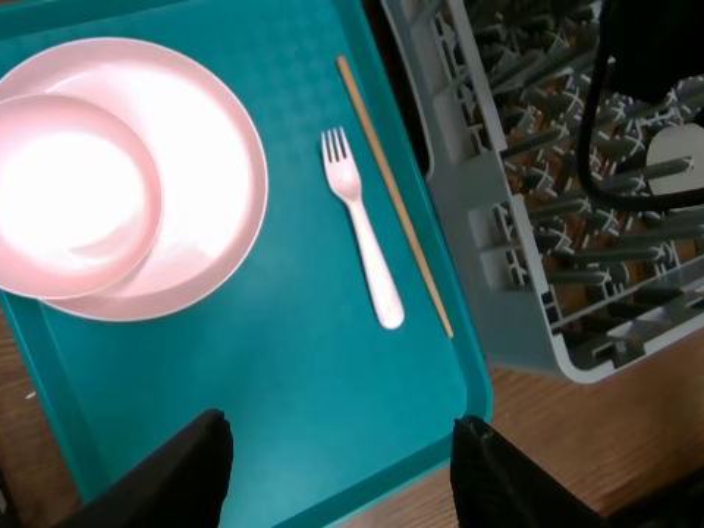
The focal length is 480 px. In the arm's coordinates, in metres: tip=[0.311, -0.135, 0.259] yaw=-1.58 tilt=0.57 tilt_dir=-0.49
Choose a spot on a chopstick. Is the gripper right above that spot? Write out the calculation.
Chopstick: pixel (339, 60)
Going straight down, the gripper lands at: (238, 325)
Gap right in the image ≈ 0.073 m
Gap up in the image ≈ 0.204 m
Image right, in the arm's axes = (cos(yaw), sin(yaw)) = (cos(-1.58), sin(-1.58)) = (-0.009, -1.000)
Image up, in the arm's axes = (-sin(yaw), cos(yaw)) = (1.000, -0.009)
Move = gap right × image right + gap up × image up = 0.073 × (-0.009, -1.000) + 0.204 × (1.000, -0.009) = (0.203, -0.075) m
Target = tip + move = (0.311, -0.135) + (0.203, -0.075) = (0.514, -0.210) m
Length of the move = √(0.203² + (-0.075)²) = 0.216 m
Lined up (within 0.02 m)? 0.216 ≥ 0.02, so no
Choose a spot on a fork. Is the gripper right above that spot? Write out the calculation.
Fork: pixel (343, 176)
Going straight down, the gripper lands at: (238, 325)
Gap right in the image ≈ 0.077 m
Gap up in the image ≈ 0.113 m
Image right, in the arm's axes = (cos(yaw), sin(yaw)) = (cos(-1.58), sin(-1.58)) = (-0.009, -1.000)
Image up, in the arm's axes = (-sin(yaw), cos(yaw)) = (1.000, -0.009)
Move = gap right × image right + gap up × image up = 0.077 × (-0.009, -1.000) + 0.113 × (1.000, -0.009) = (0.112, -0.078) m
Target = tip + move = (0.311, -0.135) + (0.112, -0.078) = (0.423, -0.213) m
Length of the move = √(0.112² + (-0.078)²) = 0.136 m
Lined up (within 0.02 m)? 0.136 ≥ 0.02, so no
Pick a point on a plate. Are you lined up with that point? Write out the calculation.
Plate: pixel (125, 74)
Going straight down, the gripper lands at: (238, 325)
Gap right in the image ≈ -0.080 m
Gap up in the image ≈ 0.172 m
Image right, in the arm's axes = (cos(yaw), sin(yaw)) = (cos(-1.58), sin(-1.58)) = (-0.009, -1.000)
Image up, in the arm's axes = (-sin(yaw), cos(yaw)) = (1.000, -0.009)
Move = gap right × image right + gap up × image up = -0.080 × (-0.009, -1.000) + 0.172 × (1.000, -0.009) = (0.173, 0.078) m
Target = tip + move = (0.311, -0.135) + (0.173, 0.078) = (0.484, -0.057) m
Length of the move = √(0.173² + 0.078²) = 0.190 m
Lined up (within 0.02 m)? 0.190 ≥ 0.02, so no
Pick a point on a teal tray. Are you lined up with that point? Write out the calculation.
Teal tray: pixel (339, 393)
Going straight down, the gripper lands at: (238, 325)
Gap right in the image ≈ 0.078 m
Gap up in the image ≈ -0.054 m
Image right, in the arm's axes = (cos(yaw), sin(yaw)) = (cos(-1.58), sin(-1.58)) = (-0.009, -1.000)
Image up, in the arm's axes = (-sin(yaw), cos(yaw)) = (1.000, -0.009)
Move = gap right × image right + gap up × image up = 0.078 × (-0.009, -1.000) + (-0.054) × (1.000, -0.009) = (-0.055, -0.078) m
Target = tip + move = (0.311, -0.135) + (-0.055, -0.078) = (0.256, -0.213) m
Length of the move = √((-0.055)² + (-0.078)²) = 0.095 m
Lined up (within 0.02 m)? 0.095 ≥ 0.02, so no
